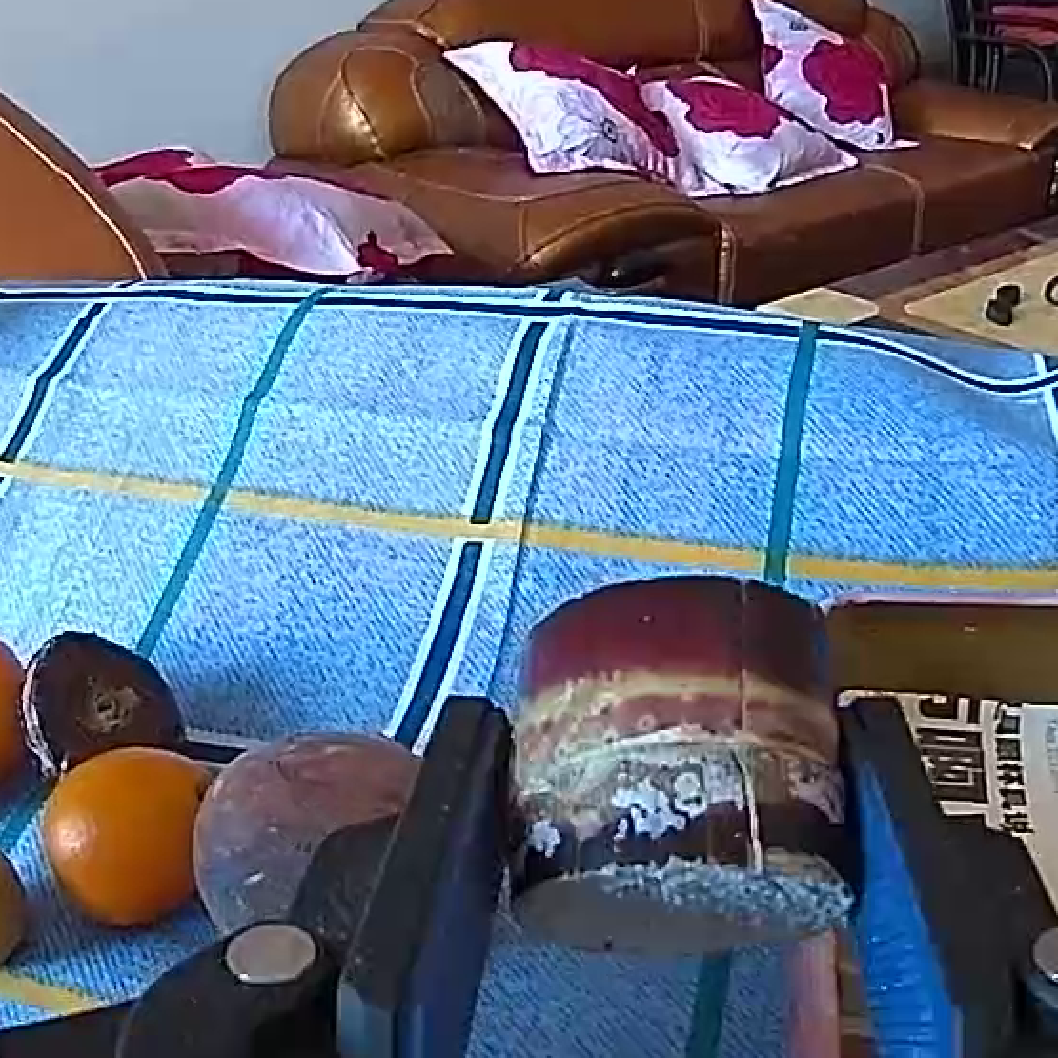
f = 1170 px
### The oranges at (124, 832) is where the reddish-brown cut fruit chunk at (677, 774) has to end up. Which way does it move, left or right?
left

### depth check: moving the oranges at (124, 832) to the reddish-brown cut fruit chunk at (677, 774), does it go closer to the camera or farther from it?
closer

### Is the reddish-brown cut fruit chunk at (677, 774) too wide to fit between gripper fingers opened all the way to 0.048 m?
no

